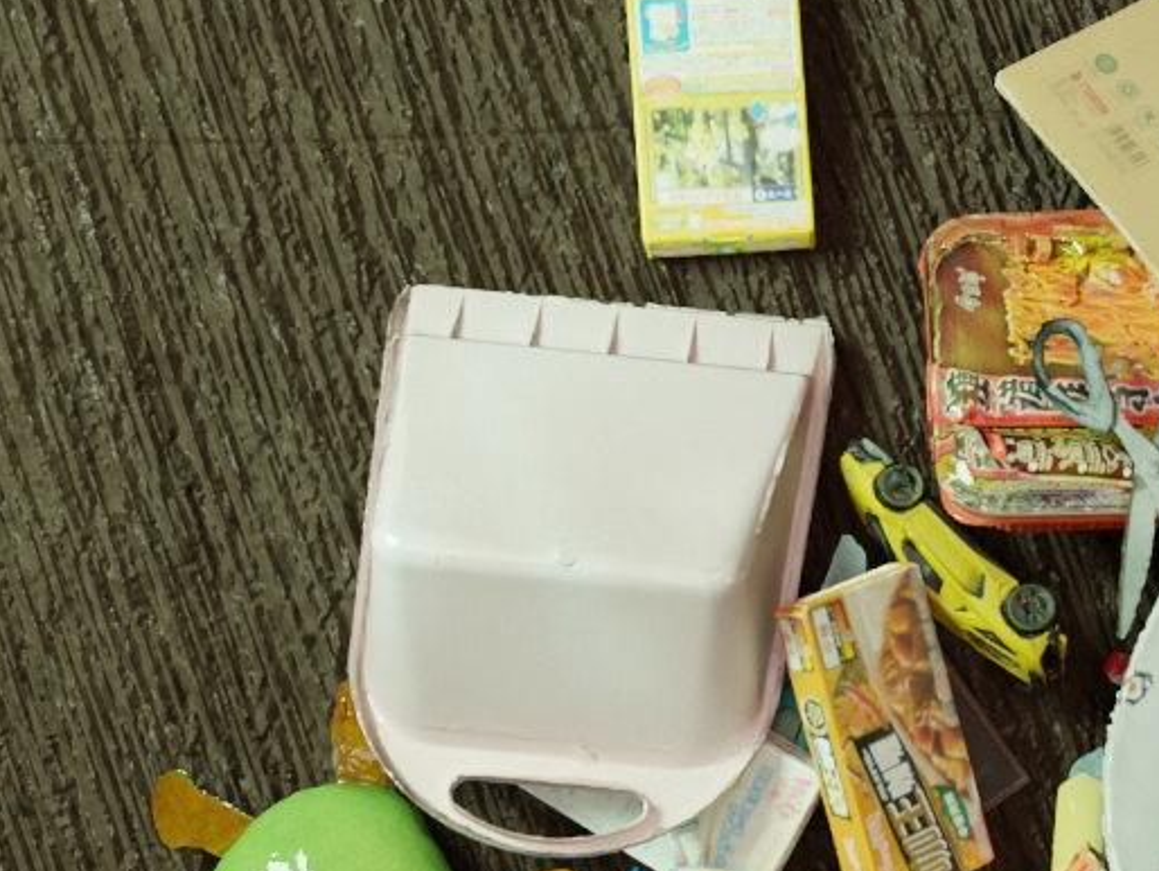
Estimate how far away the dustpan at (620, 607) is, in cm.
100.4
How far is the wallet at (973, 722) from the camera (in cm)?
103.6
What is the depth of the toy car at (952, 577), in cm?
101.4
